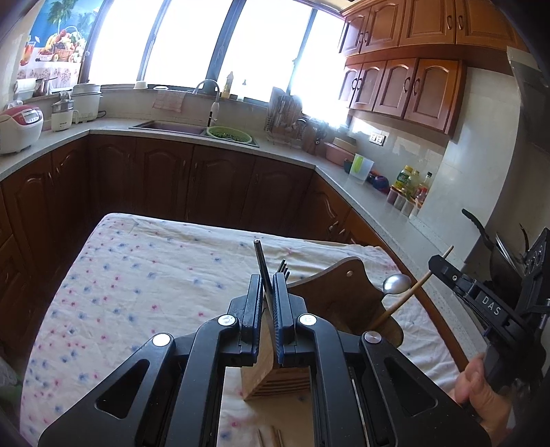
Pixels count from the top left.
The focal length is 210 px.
Quick one: depth of the spot at pixel (x=235, y=279) (centimeters)?
=> The estimated depth of the spot at pixel (x=235, y=279) from the camera is 36.0 cm.
Let me check the distance from the spot at pixel (x=262, y=355) to the spot at pixel (x=248, y=109). Report lengths in centimeters.
=> Measured point to point, the spot at pixel (x=262, y=355) and the spot at pixel (x=248, y=109) are 163.6 cm apart.
How far from the camera would you say the spot at pixel (x=327, y=267) is (centimeters)?
=> The photo places the spot at pixel (x=327, y=267) at a depth of 45.8 cm.
Need to know the nearer one: the spot at pixel (x=320, y=247) or the spot at pixel (x=299, y=67).
=> Looking at the spot at pixel (x=320, y=247) and the spot at pixel (x=299, y=67), what sits nearer the lens is the spot at pixel (x=320, y=247).
